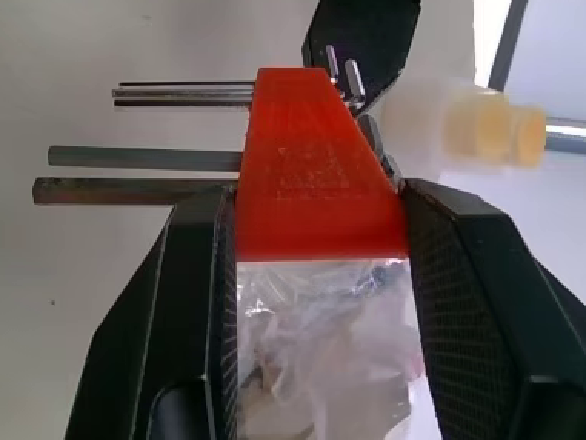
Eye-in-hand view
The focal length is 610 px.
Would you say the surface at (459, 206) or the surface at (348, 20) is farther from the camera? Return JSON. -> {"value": "surface at (348, 20)"}
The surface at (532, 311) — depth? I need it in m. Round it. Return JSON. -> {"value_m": 0.07}
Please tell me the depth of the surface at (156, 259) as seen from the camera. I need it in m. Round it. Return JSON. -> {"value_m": 0.07}
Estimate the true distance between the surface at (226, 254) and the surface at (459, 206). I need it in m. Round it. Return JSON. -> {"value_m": 0.03}
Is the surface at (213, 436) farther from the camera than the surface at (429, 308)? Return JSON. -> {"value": false}
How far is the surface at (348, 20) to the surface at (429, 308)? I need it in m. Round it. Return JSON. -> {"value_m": 0.13}
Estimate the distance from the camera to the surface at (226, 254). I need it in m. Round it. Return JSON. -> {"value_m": 0.08}
